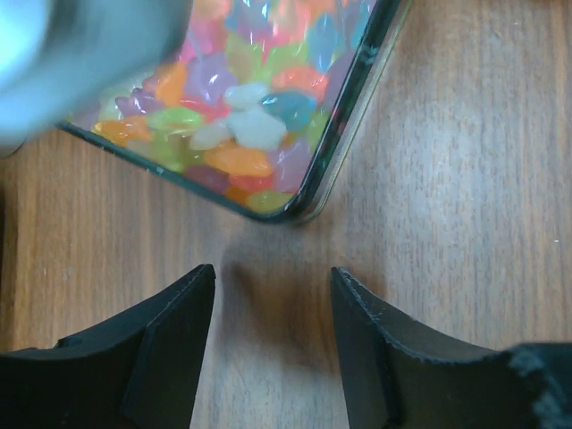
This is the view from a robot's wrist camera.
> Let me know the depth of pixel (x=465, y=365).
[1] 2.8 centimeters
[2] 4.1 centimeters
2
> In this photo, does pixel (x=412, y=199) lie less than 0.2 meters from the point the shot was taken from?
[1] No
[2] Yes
2
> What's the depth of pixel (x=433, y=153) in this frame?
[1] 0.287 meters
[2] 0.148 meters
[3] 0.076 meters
2
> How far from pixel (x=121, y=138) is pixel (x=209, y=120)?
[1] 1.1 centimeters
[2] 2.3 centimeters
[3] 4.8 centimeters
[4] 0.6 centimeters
3
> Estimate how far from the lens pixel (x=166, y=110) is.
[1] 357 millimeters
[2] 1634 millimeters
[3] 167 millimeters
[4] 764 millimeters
3
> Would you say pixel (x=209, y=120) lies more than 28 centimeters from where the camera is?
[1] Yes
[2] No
2
